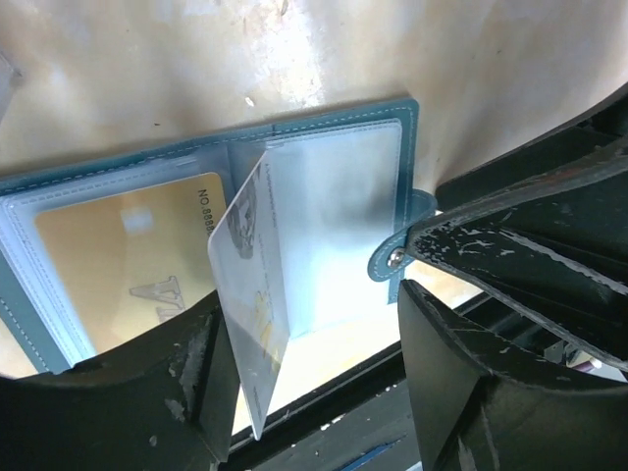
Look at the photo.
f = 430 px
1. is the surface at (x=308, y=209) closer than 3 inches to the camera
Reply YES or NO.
NO
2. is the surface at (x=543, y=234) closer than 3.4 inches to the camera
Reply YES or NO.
NO
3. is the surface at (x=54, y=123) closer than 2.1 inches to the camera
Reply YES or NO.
NO
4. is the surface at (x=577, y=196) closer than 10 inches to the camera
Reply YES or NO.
YES
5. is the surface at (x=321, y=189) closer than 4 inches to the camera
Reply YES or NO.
NO
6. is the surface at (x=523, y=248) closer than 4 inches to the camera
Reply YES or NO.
NO
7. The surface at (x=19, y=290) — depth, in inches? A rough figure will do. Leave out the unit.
6
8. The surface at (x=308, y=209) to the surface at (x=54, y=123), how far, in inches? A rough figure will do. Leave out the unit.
3
